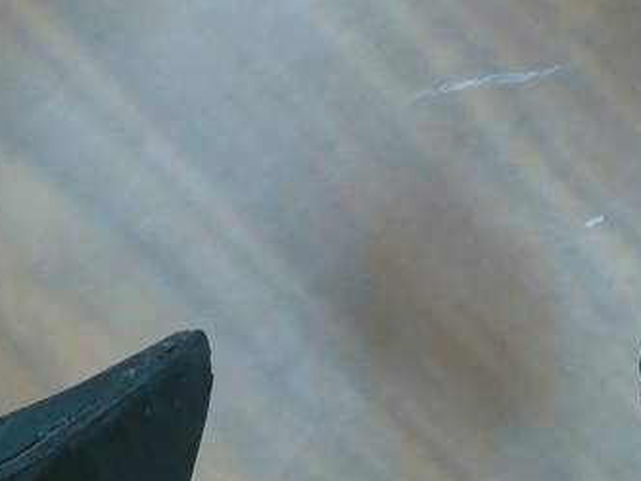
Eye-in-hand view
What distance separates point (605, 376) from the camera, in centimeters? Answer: Roughly 24.4 cm.
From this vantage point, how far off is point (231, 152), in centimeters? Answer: It's about 26.4 cm away.
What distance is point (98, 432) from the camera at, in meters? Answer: 0.105 m from the camera.
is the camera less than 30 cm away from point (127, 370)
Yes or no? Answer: yes
